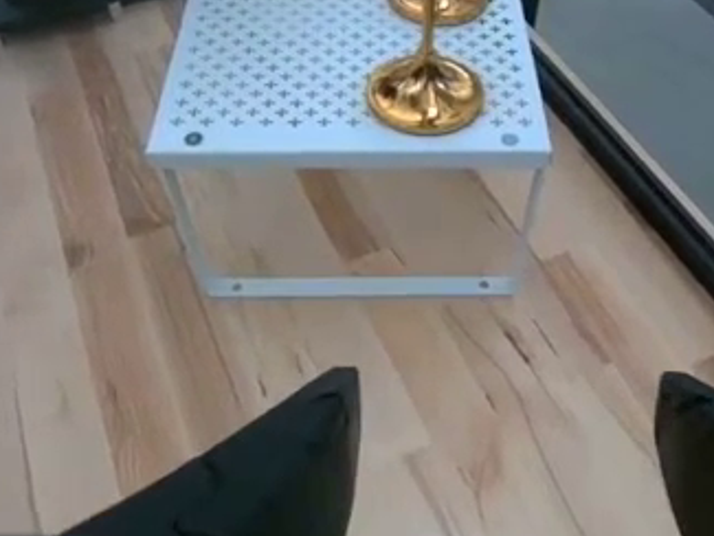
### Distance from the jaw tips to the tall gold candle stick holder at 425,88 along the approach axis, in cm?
31.2 centimetres

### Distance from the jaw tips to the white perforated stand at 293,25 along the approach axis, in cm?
38.0 centimetres

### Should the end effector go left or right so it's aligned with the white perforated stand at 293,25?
left

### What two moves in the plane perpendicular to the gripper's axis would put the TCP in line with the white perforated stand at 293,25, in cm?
left: 10.5 centimetres / up: 4.8 centimetres

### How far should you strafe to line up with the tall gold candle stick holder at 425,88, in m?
left: 0.021 metres

